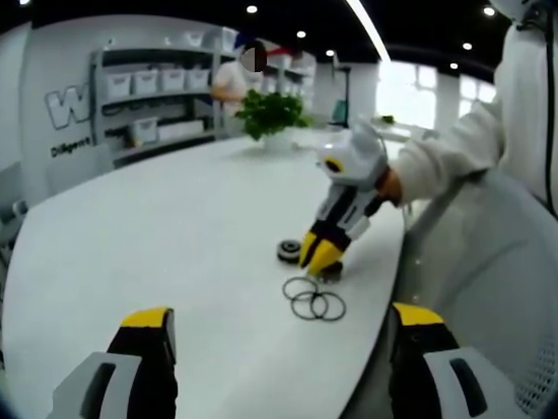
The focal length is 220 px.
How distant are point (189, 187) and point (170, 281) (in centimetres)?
38.4

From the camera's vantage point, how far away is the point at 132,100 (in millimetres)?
1624

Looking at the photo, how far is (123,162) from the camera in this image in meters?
2.089

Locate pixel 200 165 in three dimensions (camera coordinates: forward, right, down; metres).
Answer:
(0.813, -0.315, -0.175)

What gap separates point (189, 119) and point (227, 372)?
315.5 centimetres

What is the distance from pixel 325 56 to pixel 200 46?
3.534 meters

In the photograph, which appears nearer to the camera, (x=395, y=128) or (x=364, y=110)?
(x=395, y=128)

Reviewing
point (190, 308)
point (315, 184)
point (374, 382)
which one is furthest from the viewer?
point (315, 184)

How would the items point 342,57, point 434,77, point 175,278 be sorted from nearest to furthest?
point 175,278, point 434,77, point 342,57

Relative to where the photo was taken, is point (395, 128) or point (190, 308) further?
point (395, 128)

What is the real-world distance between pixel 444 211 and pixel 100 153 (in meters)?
1.452

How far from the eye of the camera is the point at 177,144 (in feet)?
8.631

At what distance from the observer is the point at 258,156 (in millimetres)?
927

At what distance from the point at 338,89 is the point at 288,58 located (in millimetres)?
1693

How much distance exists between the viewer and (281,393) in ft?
0.463

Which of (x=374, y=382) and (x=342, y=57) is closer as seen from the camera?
(x=374, y=382)

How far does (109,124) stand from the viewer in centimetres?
177.9

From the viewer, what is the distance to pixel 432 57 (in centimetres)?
301.1

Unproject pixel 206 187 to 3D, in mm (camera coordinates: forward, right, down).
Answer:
(592, -208, -64)

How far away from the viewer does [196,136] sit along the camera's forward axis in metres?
2.364

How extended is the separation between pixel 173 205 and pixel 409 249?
0.529 m

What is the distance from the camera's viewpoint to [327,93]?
450.6 cm

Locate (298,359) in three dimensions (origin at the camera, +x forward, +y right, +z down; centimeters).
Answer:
(17.4, 2.0, 14.8)
